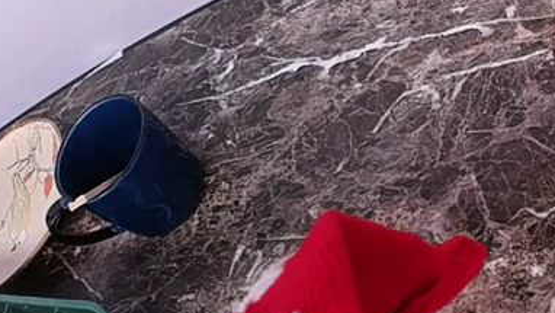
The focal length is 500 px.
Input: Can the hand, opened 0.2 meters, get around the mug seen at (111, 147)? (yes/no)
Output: yes
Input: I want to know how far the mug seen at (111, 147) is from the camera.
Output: 385 millimeters
